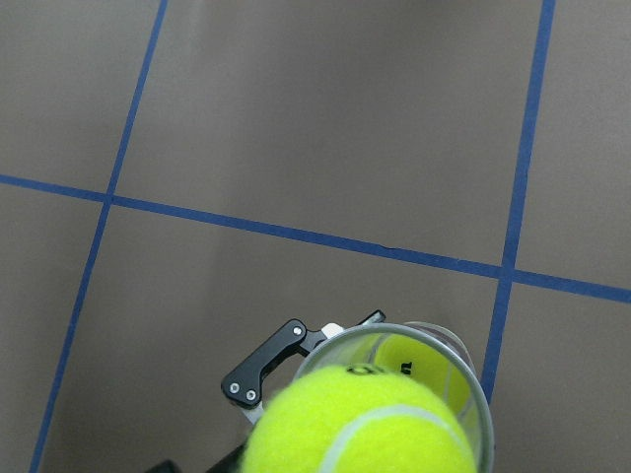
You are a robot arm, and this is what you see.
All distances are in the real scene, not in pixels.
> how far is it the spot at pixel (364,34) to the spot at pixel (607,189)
25.0 cm
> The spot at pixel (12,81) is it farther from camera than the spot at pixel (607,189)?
Yes
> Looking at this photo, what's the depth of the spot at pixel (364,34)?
43.2 cm
